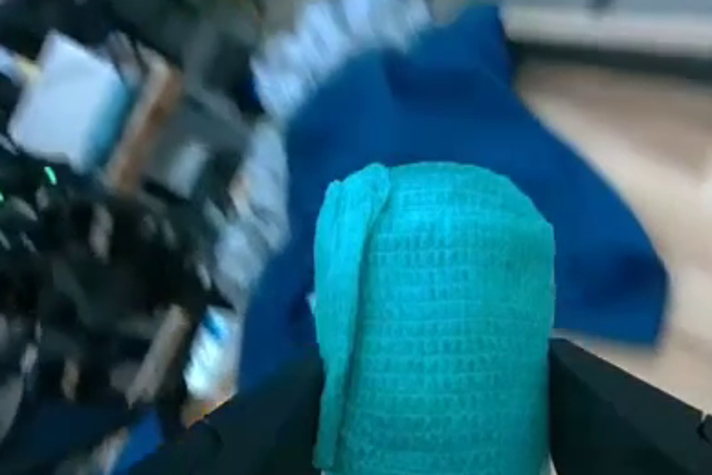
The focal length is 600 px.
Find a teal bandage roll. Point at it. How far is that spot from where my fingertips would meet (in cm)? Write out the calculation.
Where the fingertips would meet: at (445, 377), depth ≈ 10.9 cm
Teal bandage roll: at (435, 243), depth ≈ 10.3 cm
Forward = object depth − fingertip depth = 10.3 − 10.9 = -0.6 cm
Right of the fingertips ≈ -0.2 cm
Down from the fingertips ≈ -2.4 cm
Distance = √(forward² + right² + down²) = √((-0.6)² + (-0.2)² + (-2.4)²) = 2.5 cm
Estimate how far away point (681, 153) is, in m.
0.34
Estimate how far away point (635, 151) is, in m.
0.37
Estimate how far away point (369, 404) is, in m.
0.10
